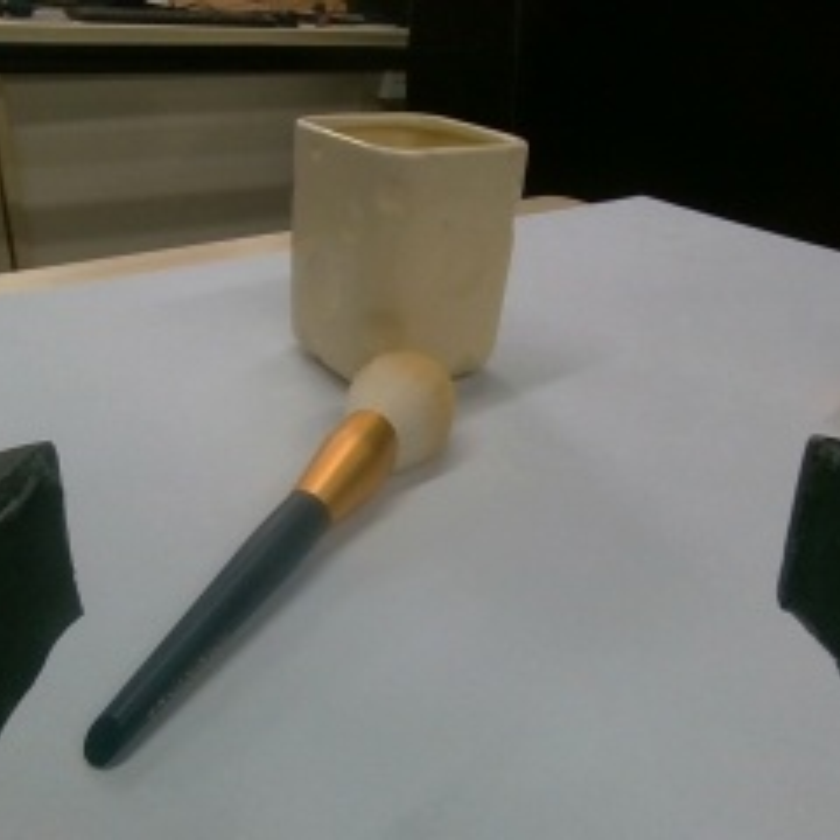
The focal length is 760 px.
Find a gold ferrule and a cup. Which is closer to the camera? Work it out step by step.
Gold ferrule: at (351, 463), depth ≈ 25.6 cm
Cup: at (407, 180), depth ≈ 29.0 cm
Depths: 25.6 < 29.0
Answer: gold ferrule
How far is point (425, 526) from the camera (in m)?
0.265
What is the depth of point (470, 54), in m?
1.412
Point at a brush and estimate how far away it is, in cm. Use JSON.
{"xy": [390, 435], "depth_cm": 27.2}
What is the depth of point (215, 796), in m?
0.173
